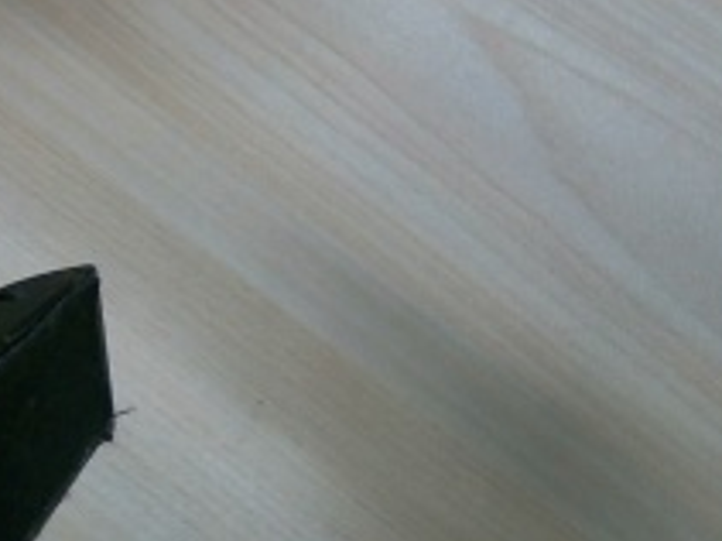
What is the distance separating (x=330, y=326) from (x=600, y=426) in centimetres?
5.5

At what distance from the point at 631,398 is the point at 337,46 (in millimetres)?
91

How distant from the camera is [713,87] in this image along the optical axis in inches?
5.65

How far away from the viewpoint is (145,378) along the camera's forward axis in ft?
0.484

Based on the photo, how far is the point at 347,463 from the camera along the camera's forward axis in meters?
0.142

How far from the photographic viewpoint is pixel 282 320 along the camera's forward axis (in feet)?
0.480

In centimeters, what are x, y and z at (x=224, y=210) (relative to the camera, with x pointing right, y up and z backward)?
(-2.7, 1.2, -15.0)

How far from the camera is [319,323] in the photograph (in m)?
0.146

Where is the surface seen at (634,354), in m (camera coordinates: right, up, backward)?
(0.052, -0.016, -0.140)

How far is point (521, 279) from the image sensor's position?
0.469 ft

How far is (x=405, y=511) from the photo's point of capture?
14.1 centimetres

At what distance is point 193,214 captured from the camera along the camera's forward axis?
5.91 inches

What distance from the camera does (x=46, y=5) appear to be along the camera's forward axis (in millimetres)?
157

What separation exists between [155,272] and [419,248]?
52 mm

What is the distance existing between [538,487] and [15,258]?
0.112 m

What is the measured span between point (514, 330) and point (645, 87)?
0.055 meters

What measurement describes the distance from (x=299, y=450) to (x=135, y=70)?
84mm

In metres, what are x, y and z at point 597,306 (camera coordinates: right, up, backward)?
(0.046, -0.007, -0.141)
